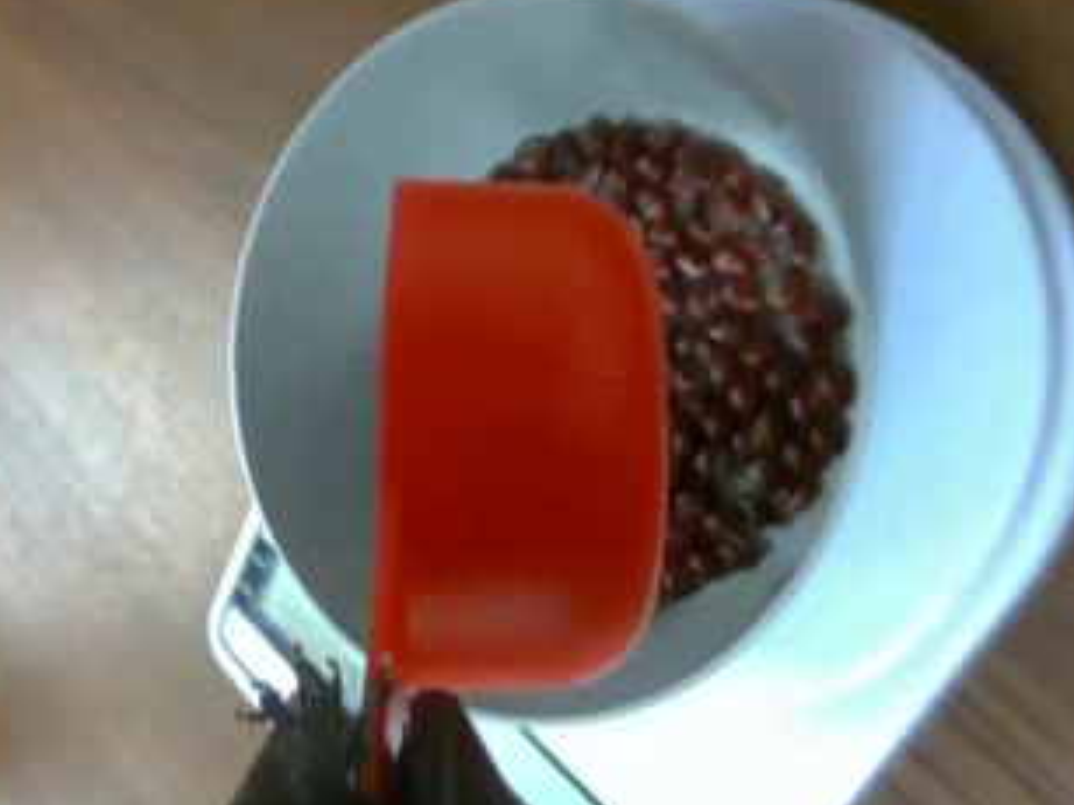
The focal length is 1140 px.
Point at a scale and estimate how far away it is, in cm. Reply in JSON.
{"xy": [687, 796], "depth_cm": 22.7}
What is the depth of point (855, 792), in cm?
21.0
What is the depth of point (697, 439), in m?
0.202
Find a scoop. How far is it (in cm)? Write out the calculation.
Position in the image: (523, 362)
Opposite edges: (512, 686), (534, 186)
Apparent size = √((534 − 512)² + (686 − 186)²) = 500 px
Physical size ≈ 5.1 cm
Distance from the camera = focal length × physical size ÷ apparent size = 1140 × 5.1 ÷ 500 = 11.6 cm
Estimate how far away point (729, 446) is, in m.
0.199
